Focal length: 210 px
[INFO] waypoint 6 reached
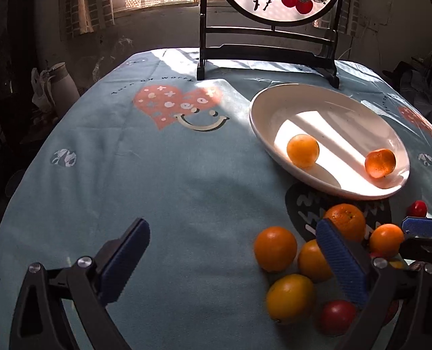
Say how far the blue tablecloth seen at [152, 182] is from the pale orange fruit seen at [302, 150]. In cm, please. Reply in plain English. 17cm or so.
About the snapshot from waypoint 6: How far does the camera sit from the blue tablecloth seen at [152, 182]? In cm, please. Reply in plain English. I'd estimate 22cm.
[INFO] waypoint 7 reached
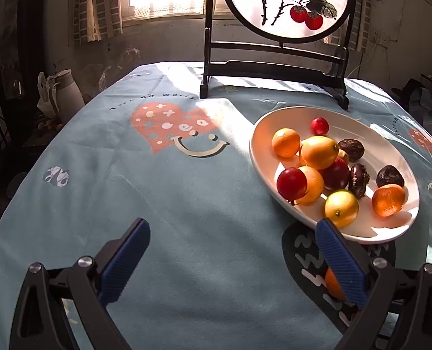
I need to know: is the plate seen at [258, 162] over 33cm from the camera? no
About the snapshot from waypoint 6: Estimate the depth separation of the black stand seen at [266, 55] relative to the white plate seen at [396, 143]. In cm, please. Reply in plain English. Estimated 21cm.
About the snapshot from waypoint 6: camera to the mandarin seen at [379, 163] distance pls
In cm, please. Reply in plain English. It's roughly 19cm from the lens.
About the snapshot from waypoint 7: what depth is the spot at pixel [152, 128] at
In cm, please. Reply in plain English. Depth: 31cm.
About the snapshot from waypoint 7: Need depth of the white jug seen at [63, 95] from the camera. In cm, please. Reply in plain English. Approximately 66cm.
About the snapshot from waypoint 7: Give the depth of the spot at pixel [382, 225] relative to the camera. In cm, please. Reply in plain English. Somewhere near 18cm.
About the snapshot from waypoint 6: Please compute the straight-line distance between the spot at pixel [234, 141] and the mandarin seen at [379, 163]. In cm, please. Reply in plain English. Roughly 19cm.
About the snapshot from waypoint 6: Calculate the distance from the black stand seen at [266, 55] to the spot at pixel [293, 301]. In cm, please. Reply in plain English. Just about 52cm.
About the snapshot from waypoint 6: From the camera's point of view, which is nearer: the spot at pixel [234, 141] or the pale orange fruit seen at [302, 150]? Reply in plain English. It looks like the pale orange fruit seen at [302, 150] is nearer.
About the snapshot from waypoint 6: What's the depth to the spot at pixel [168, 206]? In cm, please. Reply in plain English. About 20cm from the camera.
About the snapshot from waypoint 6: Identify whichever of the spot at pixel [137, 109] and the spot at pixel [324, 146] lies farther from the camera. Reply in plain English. Farther: the spot at pixel [137, 109]
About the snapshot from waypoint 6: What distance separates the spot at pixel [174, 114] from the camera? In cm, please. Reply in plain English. Roughly 31cm.
